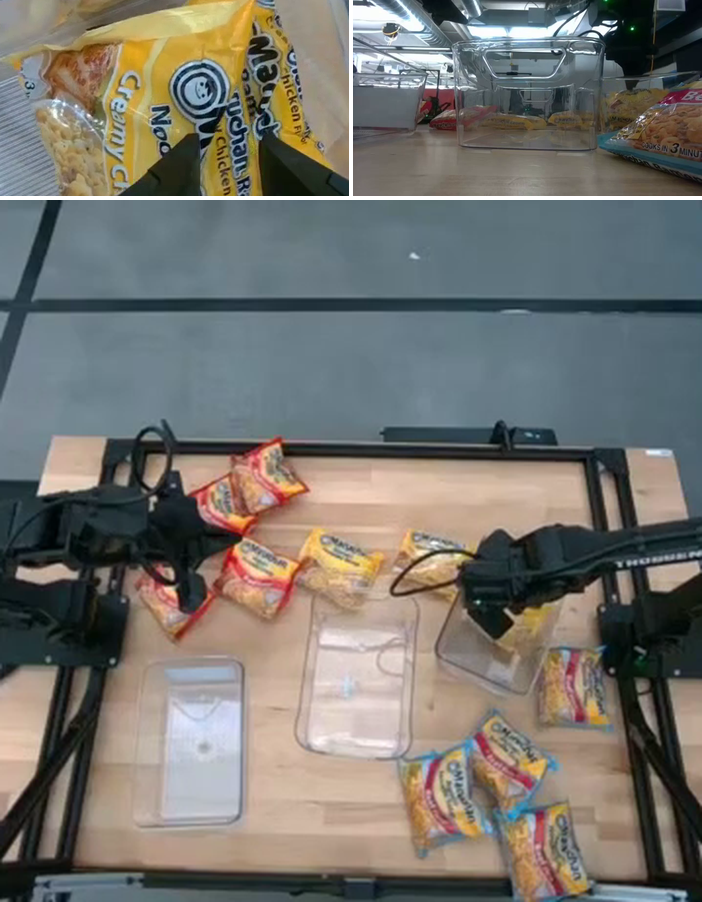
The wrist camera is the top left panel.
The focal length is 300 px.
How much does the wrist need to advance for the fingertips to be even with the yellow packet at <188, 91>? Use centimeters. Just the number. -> 1.2
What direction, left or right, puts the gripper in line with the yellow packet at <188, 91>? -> left
